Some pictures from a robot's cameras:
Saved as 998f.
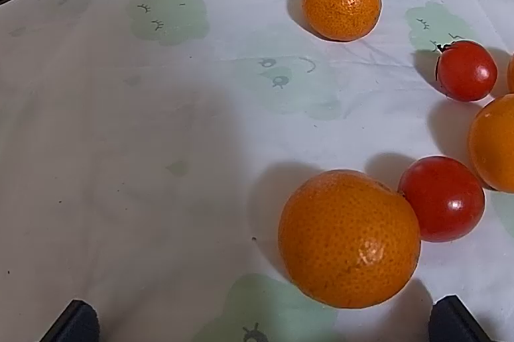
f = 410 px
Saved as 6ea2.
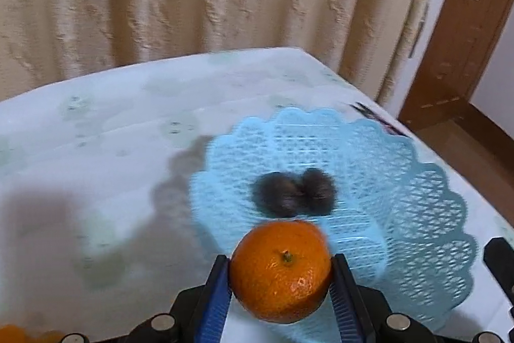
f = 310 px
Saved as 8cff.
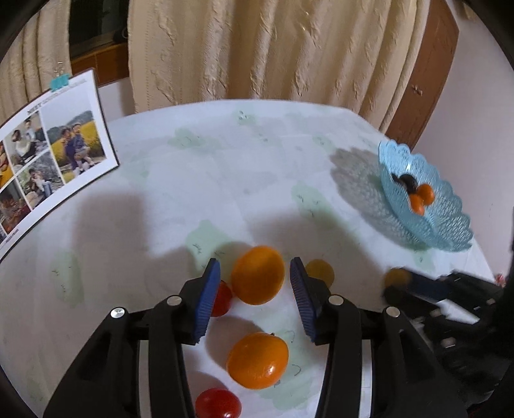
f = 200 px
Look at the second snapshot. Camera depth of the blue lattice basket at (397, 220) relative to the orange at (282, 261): farther.
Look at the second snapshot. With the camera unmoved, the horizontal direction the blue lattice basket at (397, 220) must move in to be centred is left.
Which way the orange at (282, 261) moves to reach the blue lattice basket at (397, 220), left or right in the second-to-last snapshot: right.
